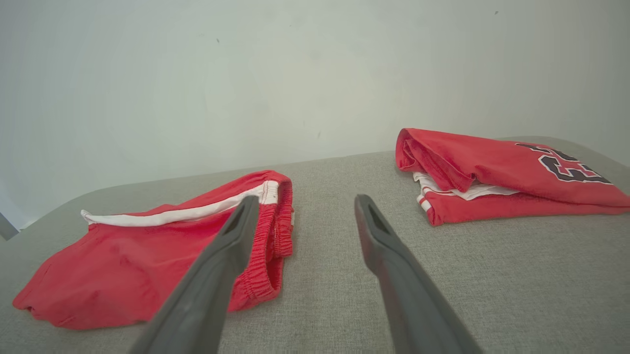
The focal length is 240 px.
Report the depth value at the spot at x=257, y=255. Report lengths in m. 0.179
Which is closer to where the photo was taken from, the spot at x=218, y=285 or the spot at x=133, y=21? spot at x=218, y=285
From the camera, how far is the spot at x=147, y=296, in m? 0.194
Check which of the spot at x=91, y=332 and the spot at x=545, y=86 is farther from the camera. spot at x=545, y=86
